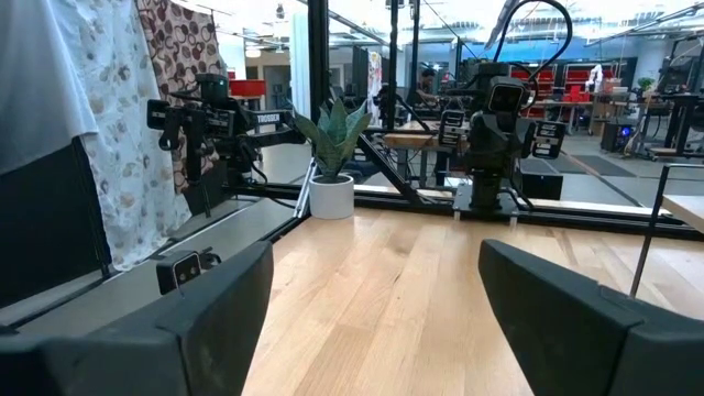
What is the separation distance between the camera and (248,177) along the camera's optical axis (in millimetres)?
927

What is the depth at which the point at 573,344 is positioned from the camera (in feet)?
0.231

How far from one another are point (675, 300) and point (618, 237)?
0.213 metres

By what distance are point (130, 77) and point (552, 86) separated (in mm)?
4687

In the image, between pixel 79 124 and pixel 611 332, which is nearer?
pixel 611 332

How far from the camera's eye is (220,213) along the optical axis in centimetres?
321.6

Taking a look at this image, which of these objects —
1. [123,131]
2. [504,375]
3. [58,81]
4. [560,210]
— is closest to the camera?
[504,375]

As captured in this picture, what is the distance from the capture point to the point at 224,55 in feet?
11.881

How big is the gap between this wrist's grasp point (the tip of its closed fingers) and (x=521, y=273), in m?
0.039

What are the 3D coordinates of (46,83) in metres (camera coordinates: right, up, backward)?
(-1.610, 0.615, -1.869)

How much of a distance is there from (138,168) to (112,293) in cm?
88.3

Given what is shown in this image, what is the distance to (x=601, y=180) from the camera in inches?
141.00

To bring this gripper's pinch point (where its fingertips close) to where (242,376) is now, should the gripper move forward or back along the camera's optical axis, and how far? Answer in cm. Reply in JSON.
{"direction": "back", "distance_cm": 2.8}

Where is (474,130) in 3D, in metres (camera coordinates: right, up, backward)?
(0.199, 0.111, -0.573)

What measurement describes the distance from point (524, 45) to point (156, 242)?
413.8 cm

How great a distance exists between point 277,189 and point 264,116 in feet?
0.725

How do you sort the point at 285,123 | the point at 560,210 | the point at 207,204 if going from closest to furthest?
1. the point at 560,210
2. the point at 285,123
3. the point at 207,204

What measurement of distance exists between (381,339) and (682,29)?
5544 mm

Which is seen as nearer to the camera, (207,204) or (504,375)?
(504,375)

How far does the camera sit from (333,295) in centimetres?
45.6

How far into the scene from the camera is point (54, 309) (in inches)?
73.15

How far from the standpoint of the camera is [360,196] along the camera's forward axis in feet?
2.768

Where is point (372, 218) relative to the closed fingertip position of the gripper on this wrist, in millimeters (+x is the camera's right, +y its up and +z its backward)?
(34, -21, -629)

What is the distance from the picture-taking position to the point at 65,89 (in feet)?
6.237

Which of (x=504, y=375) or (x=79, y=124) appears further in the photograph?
(x=79, y=124)

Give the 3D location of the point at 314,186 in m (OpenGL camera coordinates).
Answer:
(-0.076, 0.026, -0.740)

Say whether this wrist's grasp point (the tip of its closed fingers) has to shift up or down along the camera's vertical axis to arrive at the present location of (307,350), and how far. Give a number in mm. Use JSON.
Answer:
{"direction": "down", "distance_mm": 135}
